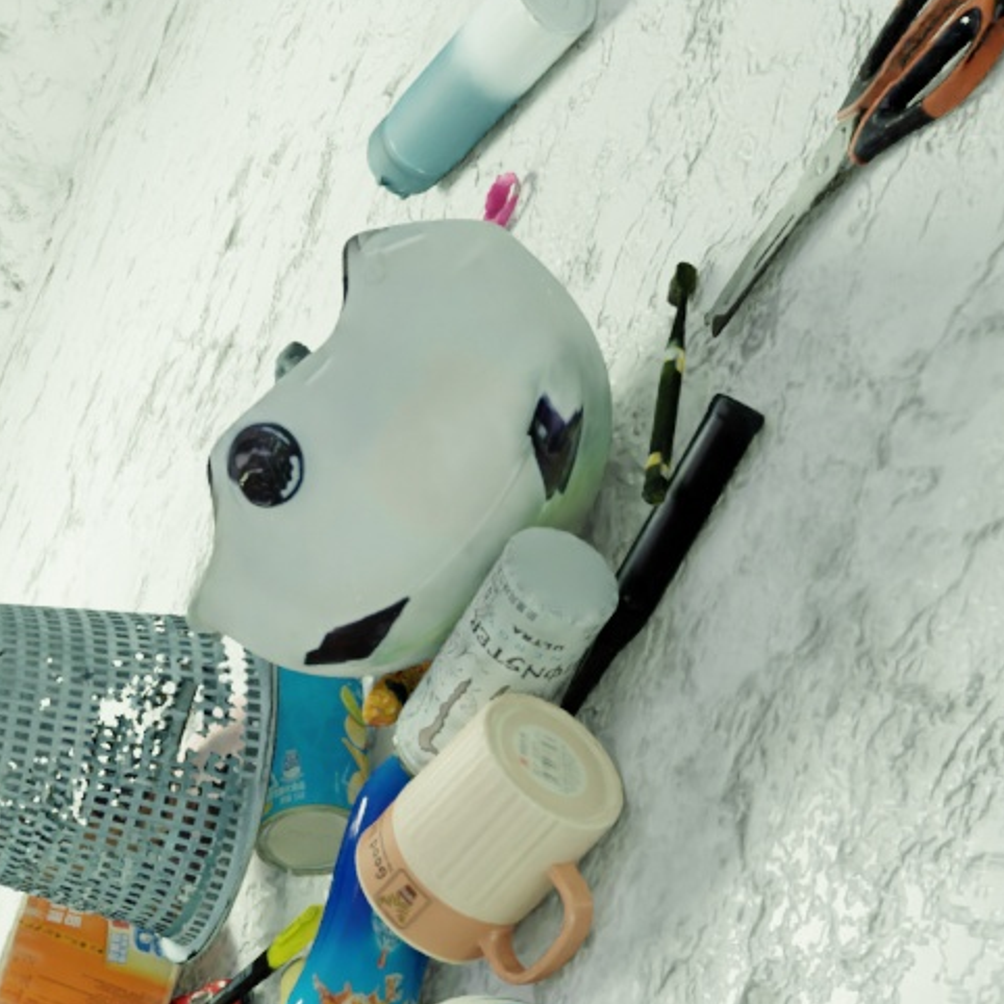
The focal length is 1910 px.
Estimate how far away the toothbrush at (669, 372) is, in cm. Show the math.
Edge pixels: (686, 263), (654, 506)
Actual size parallel to the image plane: about 11.9 cm
Size in pixels = sqrt((686 - 654)^2 + (506 - 263)^2) = 245 px
Distance = focal length * actual size / size in pixels = 1910 * 11.9 / 245 = 92.8 cm
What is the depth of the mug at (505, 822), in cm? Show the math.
Edge pixels: (597, 739), (412, 947)
Actual size parallel to the image plane: about 12.9 cm
Size in pixels = sqrt((597 - 412)^2 + (947 - 739)^2) = 278 px
Distance = focal length * actual size / size in pixels = 1910 * 12.9 / 278 = 88.6 cm
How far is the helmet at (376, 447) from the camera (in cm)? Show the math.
Edge pixels: (393, 224), (393, 673)
Actual size parallel to the image plane: about 22.9 cm
Size in pixels = 673 - 224 = 449 px
Distance = focal length * actual size / size in pixels = 1910 * 22.9 / 449 = 97.4 cm
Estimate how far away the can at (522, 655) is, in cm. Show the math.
Edge pixels: (571, 534), (416, 775)
Actual size parallel to the image plane: about 13.7 cm
Size in pixels = sqrt((571 - 416)^2 + (775 - 534)^2) = 287 px
Distance = focal length * actual size / size in pixels = 1910 * 13.7 / 287 = 91.2 cm
